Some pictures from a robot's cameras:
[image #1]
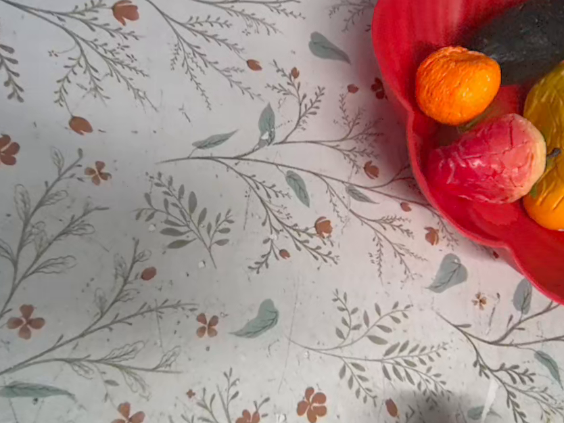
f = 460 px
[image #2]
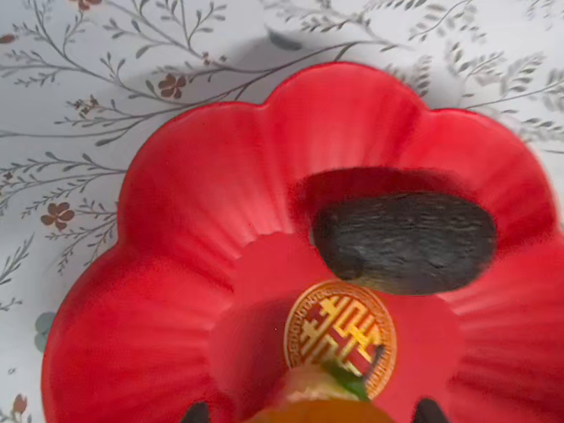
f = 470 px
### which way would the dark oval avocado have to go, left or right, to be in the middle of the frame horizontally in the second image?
Left

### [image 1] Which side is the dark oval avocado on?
Right

